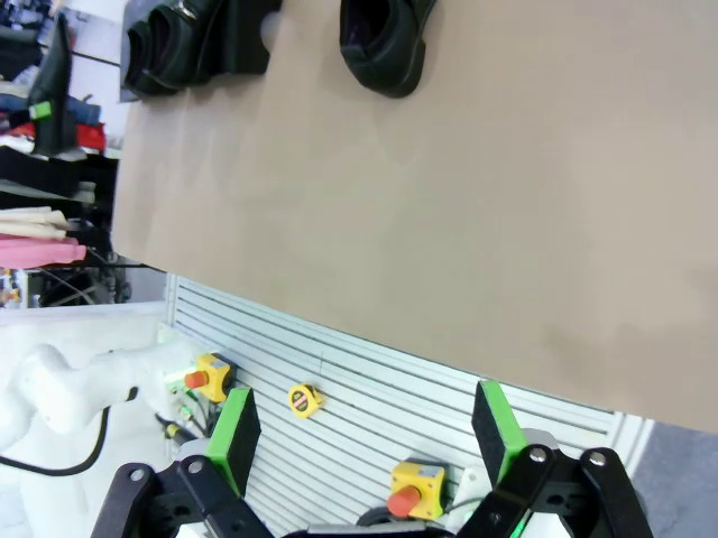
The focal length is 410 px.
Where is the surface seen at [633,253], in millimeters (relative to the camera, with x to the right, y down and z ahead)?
(257, -22, 319)

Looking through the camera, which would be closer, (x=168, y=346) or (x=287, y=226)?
(x=287, y=226)

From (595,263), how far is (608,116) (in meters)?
0.15

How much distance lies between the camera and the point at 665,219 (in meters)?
0.30

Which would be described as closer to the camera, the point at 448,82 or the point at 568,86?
the point at 568,86

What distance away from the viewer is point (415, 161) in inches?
17.37

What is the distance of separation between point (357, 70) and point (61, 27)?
0.57m

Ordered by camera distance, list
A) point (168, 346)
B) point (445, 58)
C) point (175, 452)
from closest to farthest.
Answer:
point (445, 58) < point (168, 346) < point (175, 452)

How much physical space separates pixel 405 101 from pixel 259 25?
0.949ft

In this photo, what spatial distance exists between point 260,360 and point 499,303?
0.54 meters

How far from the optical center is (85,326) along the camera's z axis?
1.63 meters

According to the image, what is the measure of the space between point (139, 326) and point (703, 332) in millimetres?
2178

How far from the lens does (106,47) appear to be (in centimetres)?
352.0

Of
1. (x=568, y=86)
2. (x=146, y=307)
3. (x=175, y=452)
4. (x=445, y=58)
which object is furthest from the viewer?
(x=146, y=307)

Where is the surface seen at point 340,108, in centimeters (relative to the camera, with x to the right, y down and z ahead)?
(-2.4, -21.9, 49.6)

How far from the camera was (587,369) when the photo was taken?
346mm

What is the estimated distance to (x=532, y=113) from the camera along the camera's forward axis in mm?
367

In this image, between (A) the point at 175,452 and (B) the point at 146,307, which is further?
(B) the point at 146,307

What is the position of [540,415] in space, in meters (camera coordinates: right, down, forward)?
(0.246, 0.188, 0.492)

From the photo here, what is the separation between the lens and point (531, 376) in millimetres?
378

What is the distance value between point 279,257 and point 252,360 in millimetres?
328

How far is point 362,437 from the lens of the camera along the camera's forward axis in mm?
656

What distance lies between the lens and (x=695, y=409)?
280mm
